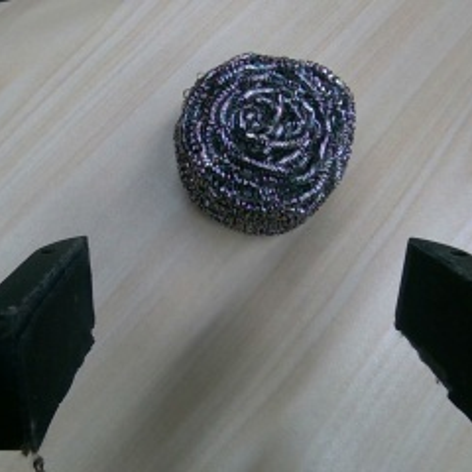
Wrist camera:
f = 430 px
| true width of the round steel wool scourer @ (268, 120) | 54 mm |
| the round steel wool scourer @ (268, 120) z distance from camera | 128 mm |
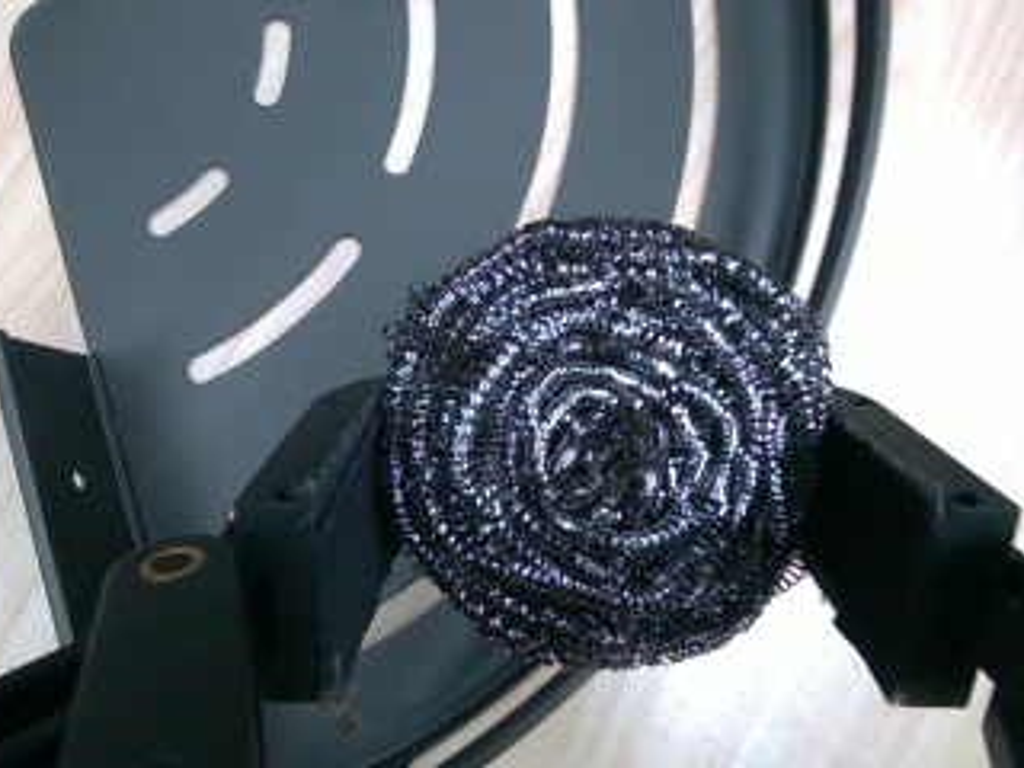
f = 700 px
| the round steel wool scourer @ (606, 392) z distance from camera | 72 mm |
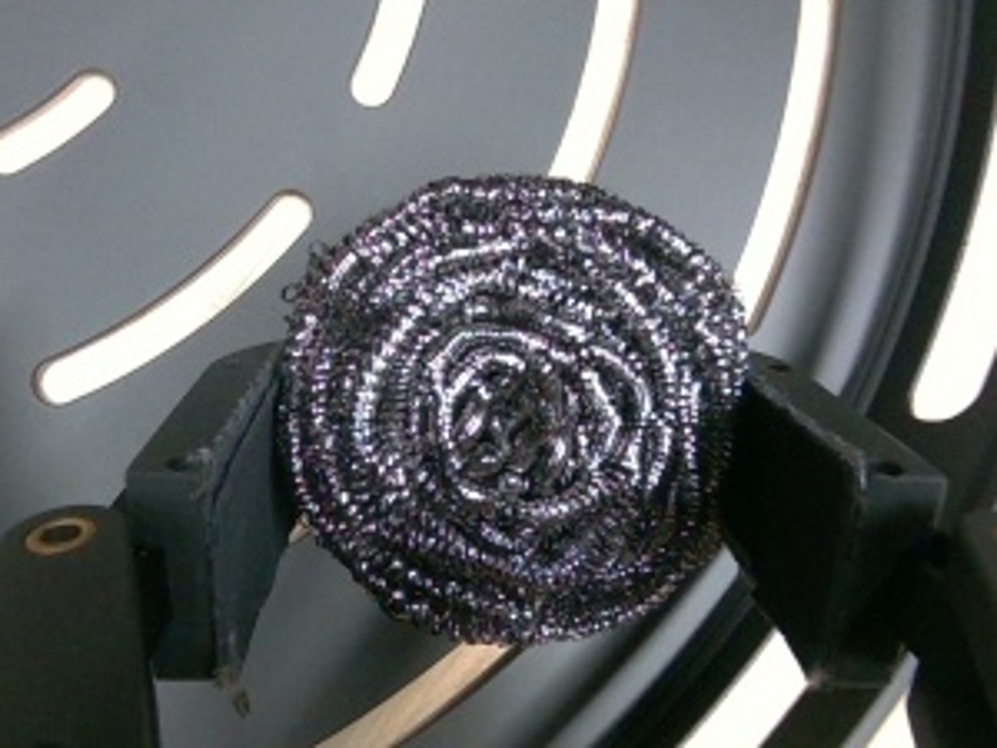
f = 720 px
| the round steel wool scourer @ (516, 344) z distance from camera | 72 mm |
